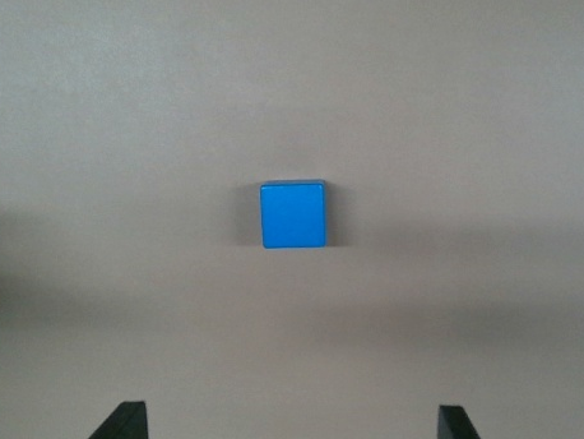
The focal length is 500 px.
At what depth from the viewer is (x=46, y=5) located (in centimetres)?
41.5

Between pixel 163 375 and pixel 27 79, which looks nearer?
pixel 27 79

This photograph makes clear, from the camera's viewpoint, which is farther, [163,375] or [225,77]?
[163,375]

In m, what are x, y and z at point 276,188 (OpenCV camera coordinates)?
(-0.011, -0.024, 0.382)

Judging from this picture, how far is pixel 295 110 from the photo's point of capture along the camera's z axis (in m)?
0.417

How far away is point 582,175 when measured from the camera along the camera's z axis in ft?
1.353

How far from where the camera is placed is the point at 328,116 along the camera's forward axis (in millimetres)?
417

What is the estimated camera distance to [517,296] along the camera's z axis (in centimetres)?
43.4

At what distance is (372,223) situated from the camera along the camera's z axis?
430 mm

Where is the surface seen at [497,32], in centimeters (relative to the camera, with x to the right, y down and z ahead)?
(17.0, -15.4, 39.7)

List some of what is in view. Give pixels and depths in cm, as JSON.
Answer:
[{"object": "blue block", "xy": [292, 213], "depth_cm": 38.4}]

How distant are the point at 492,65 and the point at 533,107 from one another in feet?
0.165

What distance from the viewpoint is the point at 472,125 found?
0.411 metres

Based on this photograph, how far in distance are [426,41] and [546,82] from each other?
0.108m

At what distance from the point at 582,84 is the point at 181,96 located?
336 millimetres

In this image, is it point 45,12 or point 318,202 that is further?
point 45,12

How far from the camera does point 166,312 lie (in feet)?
1.490

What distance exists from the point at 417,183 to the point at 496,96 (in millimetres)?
98
